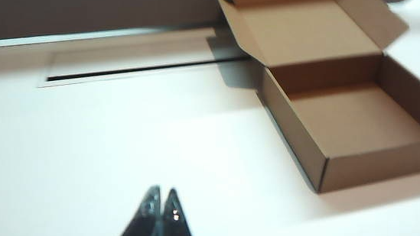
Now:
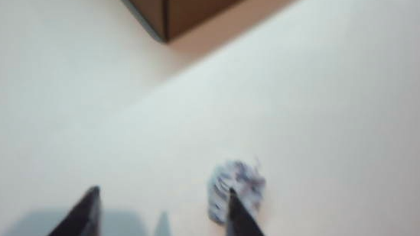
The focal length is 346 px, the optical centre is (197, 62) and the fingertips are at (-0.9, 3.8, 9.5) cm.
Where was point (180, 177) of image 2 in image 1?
out of view
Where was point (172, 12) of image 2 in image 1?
[327, 172]
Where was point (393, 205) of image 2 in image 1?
out of view
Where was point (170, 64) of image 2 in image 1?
[319, 210]
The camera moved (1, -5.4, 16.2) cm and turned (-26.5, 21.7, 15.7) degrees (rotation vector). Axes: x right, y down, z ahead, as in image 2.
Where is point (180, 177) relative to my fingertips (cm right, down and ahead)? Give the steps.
In image 1: out of view, so can't triangulate
Depth by eye ≈ 23.8 cm
Right of the camera = (x - centre x) · depth / focal length = (180 - 197) · 23.8 / 346 = -1.2 cm
Down from the camera = (y - centre y) · depth / focal length = (177 - 62) · 23.8 / 346 = 7.9 cm
From the fingertips = (right, down, depth) - fingertips = (-1.2, 7.9, 23.8) - (-0.9, 3.8, 9.5) = (-0.3, 4.1, 14.3) cm
Would the fingertips close on that exact spot? no
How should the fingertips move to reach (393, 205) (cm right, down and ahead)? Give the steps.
In image 1: out of view, so can't triangulate
Depth by eye ≈ 23.7 cm
Right of the camera ≈ 13.3 cm
Down from the camera ≈ 9.7 cm
From the fingertips = (right, down, depth) - fingertips = (13.3, 9.7, 23.7) - (-0.9, 3.8, 9.5) = (14.2, 5.9, 14.2) cm
Would the fingertips close on that exact spot? no
